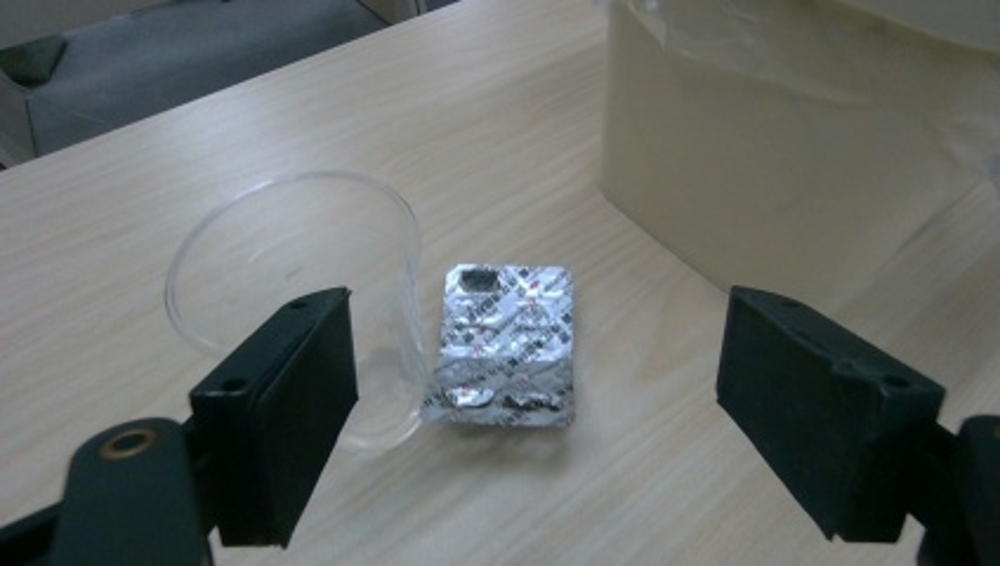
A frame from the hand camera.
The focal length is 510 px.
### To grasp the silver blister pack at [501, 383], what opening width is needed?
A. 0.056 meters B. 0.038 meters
A.

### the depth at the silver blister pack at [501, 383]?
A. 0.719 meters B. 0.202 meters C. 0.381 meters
B.

